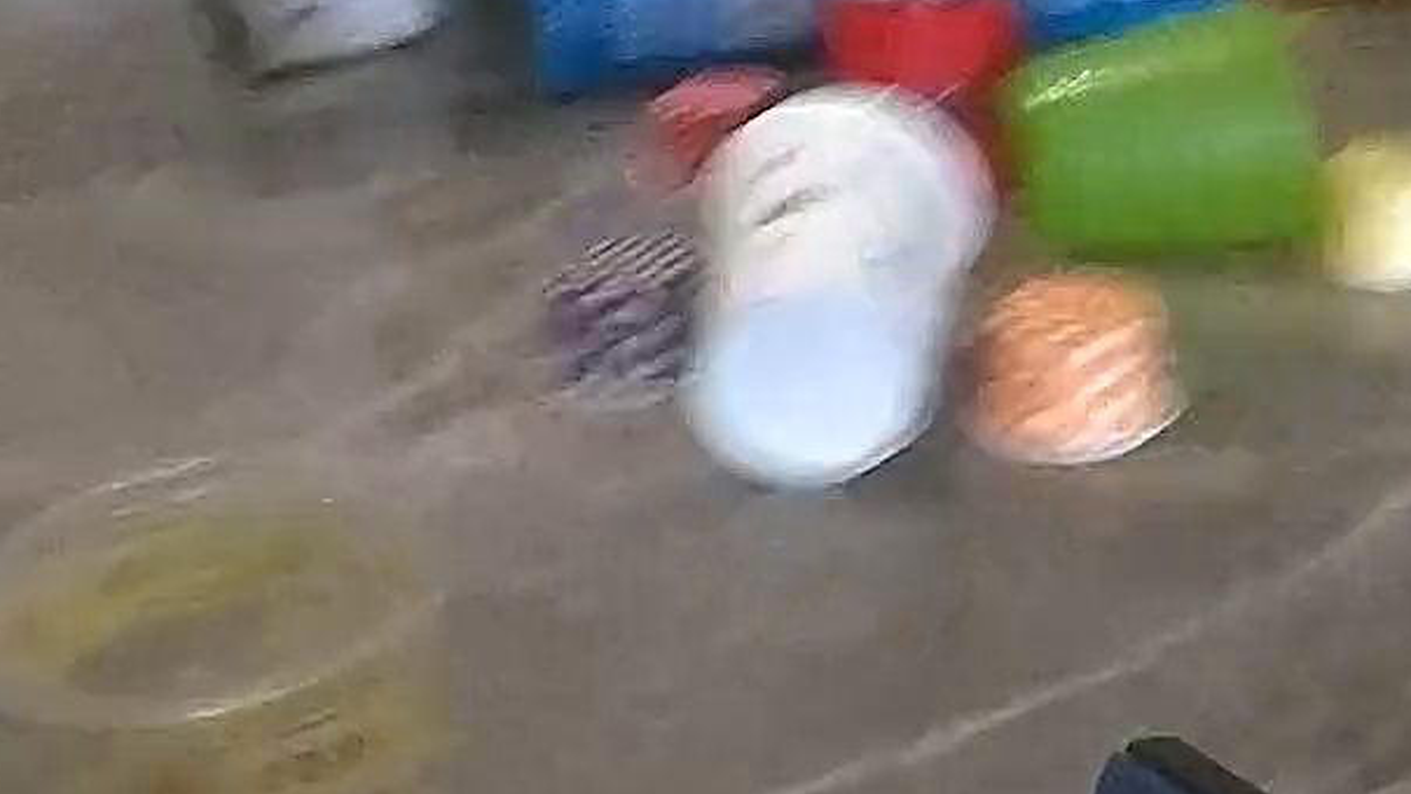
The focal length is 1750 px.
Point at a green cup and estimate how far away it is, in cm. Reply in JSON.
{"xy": [1166, 134], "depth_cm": 46.8}
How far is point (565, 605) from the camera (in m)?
0.37
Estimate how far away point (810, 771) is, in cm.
31.0
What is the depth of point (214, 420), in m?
0.47
